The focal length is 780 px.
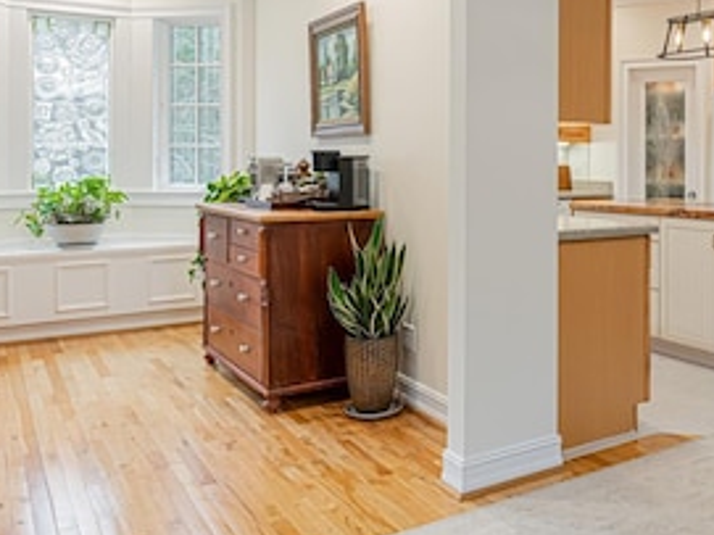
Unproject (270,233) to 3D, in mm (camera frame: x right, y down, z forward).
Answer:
(-379, -174, 3873)

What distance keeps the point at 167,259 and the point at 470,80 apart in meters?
3.73

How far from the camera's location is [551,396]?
9.80 feet

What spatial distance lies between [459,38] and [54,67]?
4.52m

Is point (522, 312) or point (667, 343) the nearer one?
point (522, 312)

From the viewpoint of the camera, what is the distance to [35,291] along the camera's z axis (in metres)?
5.69

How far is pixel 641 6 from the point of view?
6443mm

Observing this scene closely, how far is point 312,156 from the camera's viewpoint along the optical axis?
15.2 ft

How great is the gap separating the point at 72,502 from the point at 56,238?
3223 millimetres

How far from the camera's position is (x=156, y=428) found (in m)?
3.86

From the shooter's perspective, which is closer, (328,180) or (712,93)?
(328,180)

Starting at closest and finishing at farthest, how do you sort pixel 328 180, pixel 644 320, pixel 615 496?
pixel 615 496, pixel 644 320, pixel 328 180

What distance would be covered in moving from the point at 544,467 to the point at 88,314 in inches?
150

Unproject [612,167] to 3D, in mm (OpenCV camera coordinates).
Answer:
(2429, -948, 7011)

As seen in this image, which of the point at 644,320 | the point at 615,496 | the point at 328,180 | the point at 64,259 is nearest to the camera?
the point at 615,496

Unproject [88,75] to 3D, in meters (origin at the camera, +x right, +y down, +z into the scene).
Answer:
(-1.98, -1.50, 6.44)

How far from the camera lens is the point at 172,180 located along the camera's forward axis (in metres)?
6.61

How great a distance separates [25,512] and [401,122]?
85.1 inches

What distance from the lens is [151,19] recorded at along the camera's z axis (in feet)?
20.9

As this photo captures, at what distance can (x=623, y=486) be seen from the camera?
2.78 meters

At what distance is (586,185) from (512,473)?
4.92m

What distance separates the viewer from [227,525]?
2798mm

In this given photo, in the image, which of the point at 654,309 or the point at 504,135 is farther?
the point at 654,309
